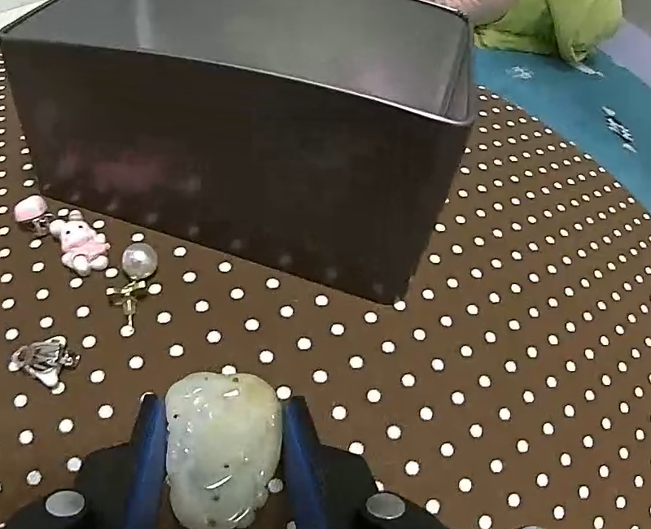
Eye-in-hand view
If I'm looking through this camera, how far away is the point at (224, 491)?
10.1 centimetres
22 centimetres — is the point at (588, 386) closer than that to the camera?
yes
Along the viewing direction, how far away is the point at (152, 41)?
20.7 centimetres
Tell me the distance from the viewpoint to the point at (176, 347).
14.0 centimetres
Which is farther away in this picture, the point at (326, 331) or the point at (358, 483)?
the point at (326, 331)
